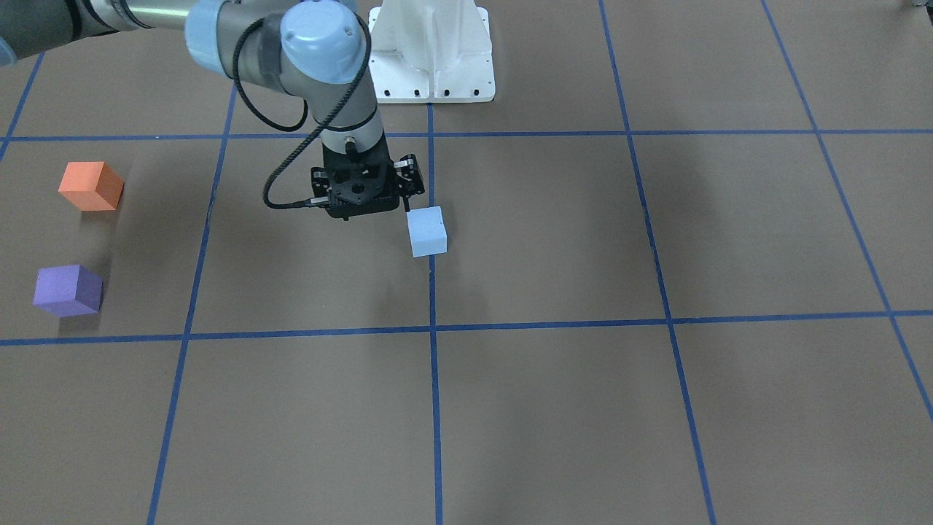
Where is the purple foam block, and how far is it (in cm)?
(71, 290), 77.0 cm
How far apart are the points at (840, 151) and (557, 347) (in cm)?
74.0
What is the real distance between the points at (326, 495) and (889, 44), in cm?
152.0
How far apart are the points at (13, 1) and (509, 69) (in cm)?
79.5
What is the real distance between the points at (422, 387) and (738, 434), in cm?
49.5
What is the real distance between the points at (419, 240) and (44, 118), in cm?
77.6
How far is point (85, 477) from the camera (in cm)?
72.2
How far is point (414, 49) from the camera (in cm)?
99.6
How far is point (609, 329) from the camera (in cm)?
84.8
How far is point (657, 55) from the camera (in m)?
1.120
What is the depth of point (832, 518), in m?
0.746
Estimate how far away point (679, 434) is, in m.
0.780
